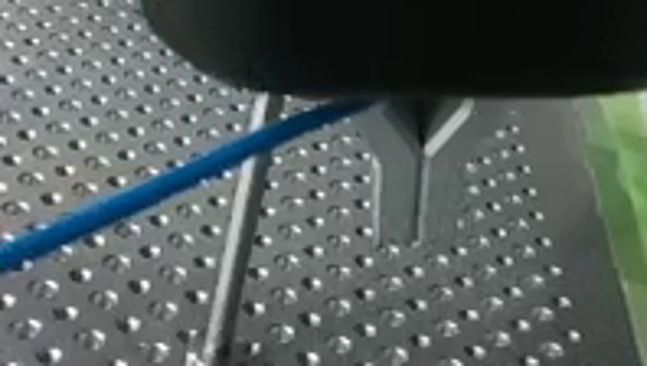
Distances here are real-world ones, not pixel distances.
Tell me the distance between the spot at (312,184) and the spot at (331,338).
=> Around 94 mm
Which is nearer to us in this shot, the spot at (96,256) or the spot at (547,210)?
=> The spot at (96,256)
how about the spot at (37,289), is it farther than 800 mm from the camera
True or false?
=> False
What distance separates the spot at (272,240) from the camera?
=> Around 382 mm
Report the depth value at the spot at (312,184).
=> Around 421 mm
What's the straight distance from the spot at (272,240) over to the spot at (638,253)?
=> Around 167 mm
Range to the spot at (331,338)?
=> Around 344 mm
